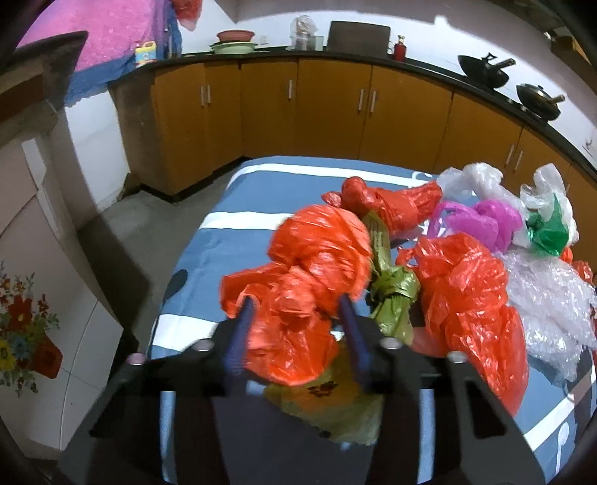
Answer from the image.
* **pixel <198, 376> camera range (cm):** 6
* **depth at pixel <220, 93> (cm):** 102
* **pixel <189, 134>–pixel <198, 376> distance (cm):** 123
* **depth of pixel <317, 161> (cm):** 36
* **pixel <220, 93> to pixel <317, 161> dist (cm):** 106
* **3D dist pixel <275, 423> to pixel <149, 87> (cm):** 119
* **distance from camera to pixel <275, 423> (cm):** 10
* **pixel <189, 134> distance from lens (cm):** 100
